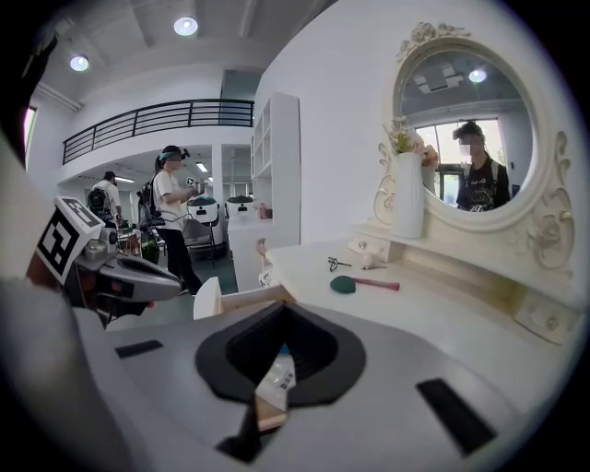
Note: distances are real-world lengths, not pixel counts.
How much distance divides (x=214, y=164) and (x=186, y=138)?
0.89 metres

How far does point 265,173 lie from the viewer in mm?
1406

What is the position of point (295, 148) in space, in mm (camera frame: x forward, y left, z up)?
(1029, -51, 710)

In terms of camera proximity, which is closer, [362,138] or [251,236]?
[362,138]

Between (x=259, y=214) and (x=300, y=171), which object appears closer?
(x=300, y=171)

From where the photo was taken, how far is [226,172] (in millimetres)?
3053

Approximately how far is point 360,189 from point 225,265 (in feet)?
7.10

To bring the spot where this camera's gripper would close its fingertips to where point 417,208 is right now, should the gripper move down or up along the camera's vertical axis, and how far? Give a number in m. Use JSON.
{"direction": "up", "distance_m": 0.127}

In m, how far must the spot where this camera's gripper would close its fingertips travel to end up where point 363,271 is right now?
0.32

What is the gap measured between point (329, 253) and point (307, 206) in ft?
2.12

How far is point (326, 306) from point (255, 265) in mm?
955

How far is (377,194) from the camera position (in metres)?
0.48

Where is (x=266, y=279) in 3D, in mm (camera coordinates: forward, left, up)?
(912, 151, -300)

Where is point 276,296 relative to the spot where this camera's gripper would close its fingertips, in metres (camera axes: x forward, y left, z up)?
(0.288, 0.032, -0.129)

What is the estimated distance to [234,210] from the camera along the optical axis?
231.8 cm

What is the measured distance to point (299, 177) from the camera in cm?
109.9

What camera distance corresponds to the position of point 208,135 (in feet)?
7.85

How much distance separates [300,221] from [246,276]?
64.6 cm

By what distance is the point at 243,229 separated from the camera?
1.02 metres

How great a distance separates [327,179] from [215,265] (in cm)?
211.0

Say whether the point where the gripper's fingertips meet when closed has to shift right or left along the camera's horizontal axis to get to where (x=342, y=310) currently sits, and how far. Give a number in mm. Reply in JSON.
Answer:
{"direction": "right", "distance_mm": 101}

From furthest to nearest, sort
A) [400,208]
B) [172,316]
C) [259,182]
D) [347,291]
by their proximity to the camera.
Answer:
[259,182] > [172,316] > [400,208] > [347,291]

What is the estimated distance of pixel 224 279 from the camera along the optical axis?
67.41 inches

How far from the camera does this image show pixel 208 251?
227.9 centimetres

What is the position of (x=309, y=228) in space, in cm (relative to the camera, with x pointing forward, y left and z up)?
(106.8, -15.6, 5.8)

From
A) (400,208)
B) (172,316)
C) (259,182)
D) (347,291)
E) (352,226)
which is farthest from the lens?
(259,182)

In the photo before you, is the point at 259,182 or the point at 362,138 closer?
the point at 362,138
